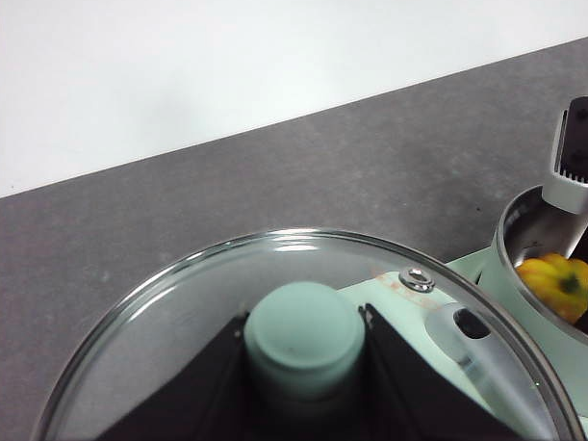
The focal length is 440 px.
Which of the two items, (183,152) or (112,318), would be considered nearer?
(112,318)

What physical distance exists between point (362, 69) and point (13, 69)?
46.3 cm

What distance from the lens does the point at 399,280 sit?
6.82 inches

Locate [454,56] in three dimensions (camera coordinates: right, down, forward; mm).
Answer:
(274, -280, 740)

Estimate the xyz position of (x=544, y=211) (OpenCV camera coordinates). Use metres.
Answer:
(0.191, -0.007, 0.331)

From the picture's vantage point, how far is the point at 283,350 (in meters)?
0.100

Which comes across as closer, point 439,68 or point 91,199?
point 91,199

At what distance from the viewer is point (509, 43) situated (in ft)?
2.522

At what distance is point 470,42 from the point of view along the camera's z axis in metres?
0.733

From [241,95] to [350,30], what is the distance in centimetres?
18.4

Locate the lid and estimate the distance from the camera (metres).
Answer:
(182, 303), 0.166 metres

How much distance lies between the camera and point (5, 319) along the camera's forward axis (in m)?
0.454

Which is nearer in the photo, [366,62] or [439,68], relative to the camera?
[366,62]

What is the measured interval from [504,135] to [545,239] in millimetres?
335

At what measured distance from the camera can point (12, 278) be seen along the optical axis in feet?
1.611

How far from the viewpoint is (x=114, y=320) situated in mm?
158

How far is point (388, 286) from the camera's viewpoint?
0.566 feet

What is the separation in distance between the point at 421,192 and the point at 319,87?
0.785 feet
